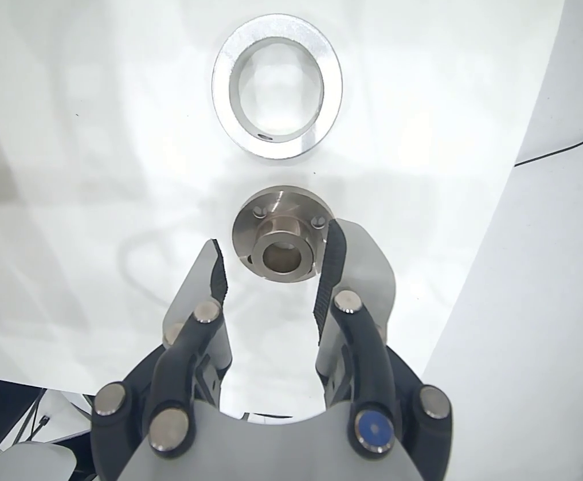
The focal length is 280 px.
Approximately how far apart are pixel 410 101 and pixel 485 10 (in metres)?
0.042

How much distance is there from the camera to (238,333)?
20.8 centimetres

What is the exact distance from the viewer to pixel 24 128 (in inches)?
5.24

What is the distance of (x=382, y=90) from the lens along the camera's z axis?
11.6 cm

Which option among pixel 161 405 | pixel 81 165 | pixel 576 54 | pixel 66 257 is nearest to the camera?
pixel 161 405

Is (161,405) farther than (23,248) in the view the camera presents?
No

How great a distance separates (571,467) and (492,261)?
1536mm

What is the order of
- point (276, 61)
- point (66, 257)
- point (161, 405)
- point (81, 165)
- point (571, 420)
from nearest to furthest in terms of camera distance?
point (161, 405) → point (276, 61) → point (81, 165) → point (66, 257) → point (571, 420)

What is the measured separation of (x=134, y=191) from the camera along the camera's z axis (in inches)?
5.90

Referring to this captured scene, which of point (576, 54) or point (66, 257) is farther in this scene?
point (576, 54)

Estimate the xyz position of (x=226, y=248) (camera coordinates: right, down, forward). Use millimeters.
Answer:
(-40, 7, 167)

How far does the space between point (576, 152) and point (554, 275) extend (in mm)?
370

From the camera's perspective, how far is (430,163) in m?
0.132

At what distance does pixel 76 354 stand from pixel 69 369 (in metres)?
0.033

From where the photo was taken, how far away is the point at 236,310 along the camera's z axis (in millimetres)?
195

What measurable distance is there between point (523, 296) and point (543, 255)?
0.150m

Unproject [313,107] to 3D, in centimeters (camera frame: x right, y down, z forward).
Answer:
(0.9, -5.7, 11.9)

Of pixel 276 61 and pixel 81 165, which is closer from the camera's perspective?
pixel 276 61

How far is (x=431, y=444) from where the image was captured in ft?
0.214

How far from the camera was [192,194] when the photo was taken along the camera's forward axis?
148 mm

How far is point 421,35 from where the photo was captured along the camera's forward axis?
0.104 metres

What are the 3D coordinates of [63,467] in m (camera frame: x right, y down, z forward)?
(-0.383, 0.384, 0.442)

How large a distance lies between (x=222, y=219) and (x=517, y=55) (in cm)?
15.5
